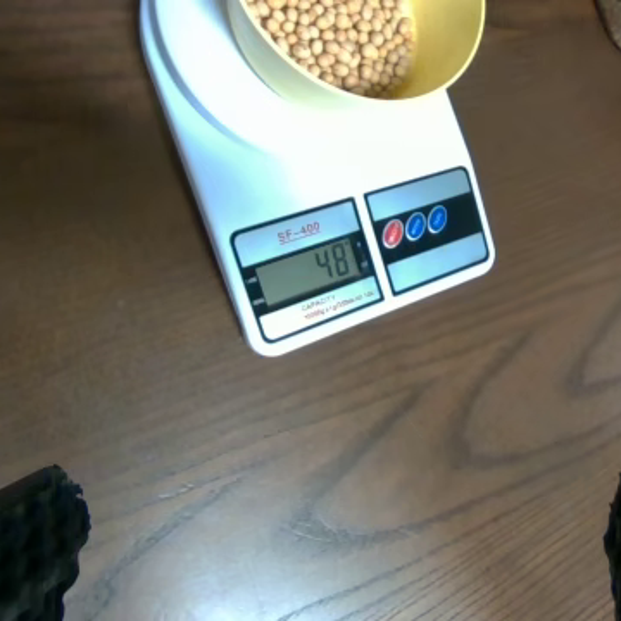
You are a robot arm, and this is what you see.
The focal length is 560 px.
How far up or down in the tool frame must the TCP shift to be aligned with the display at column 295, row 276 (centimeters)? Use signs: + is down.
3.3
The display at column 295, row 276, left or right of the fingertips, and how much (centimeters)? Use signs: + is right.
-2.7
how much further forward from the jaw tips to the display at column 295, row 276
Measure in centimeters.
18.1
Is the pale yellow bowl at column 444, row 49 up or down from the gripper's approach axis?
up
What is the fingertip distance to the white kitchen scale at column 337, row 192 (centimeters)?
20.9
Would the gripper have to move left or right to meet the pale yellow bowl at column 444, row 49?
right
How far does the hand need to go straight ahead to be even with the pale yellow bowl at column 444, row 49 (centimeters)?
22.1
